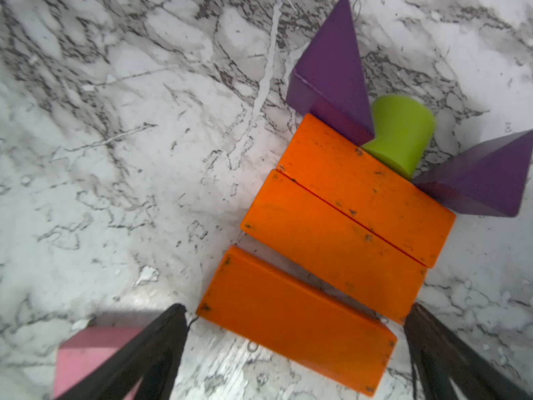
| max dimension of the lowest orange bar located at (294, 320) | 88 mm |
| camera range to the lowest orange bar located at (294, 320) | 100 mm |
| depth to the table located at (87, 135) | 104 mm |
| depth reading for the pink bar located at (87, 356) | 89 mm |
